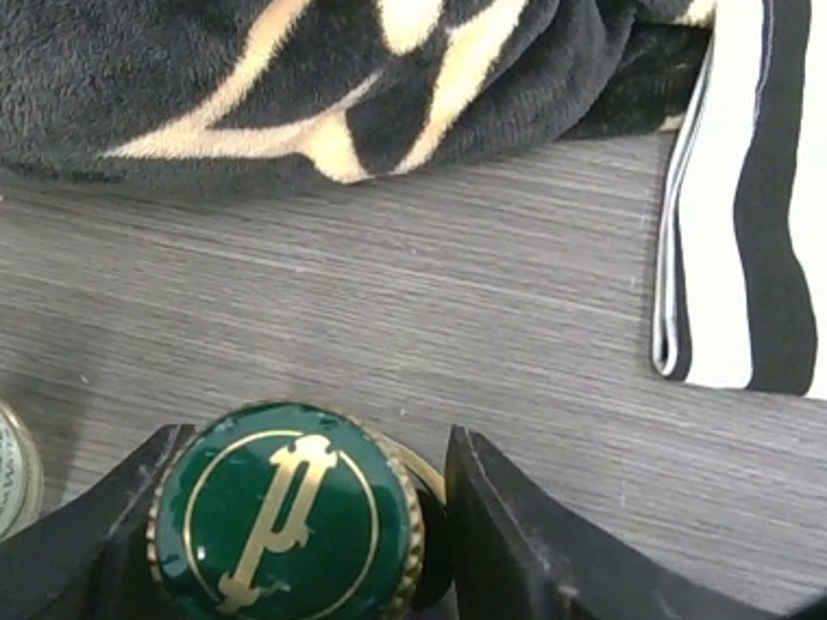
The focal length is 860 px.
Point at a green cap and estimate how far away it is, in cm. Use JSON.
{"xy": [286, 531], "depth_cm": 8.8}
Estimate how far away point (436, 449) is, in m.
0.271
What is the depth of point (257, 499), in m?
0.088
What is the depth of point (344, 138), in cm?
24.4
